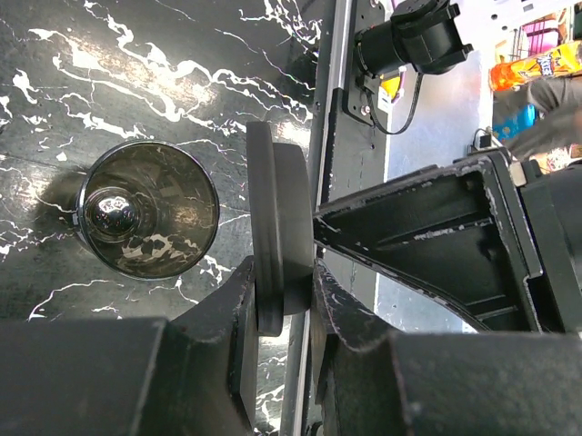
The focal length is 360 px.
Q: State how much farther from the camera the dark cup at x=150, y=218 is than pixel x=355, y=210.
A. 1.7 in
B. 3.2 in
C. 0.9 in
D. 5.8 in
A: D
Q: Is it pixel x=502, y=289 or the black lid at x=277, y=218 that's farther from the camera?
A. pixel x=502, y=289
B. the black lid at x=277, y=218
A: A
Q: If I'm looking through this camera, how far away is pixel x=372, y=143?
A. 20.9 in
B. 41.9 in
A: A
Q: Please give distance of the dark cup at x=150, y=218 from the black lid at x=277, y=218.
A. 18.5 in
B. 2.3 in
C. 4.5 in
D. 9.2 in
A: D
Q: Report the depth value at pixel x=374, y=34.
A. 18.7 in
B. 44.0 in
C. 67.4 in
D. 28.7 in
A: A
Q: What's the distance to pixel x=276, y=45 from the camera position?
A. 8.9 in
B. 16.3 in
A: B
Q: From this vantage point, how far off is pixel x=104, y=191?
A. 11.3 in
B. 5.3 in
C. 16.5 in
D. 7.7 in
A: A
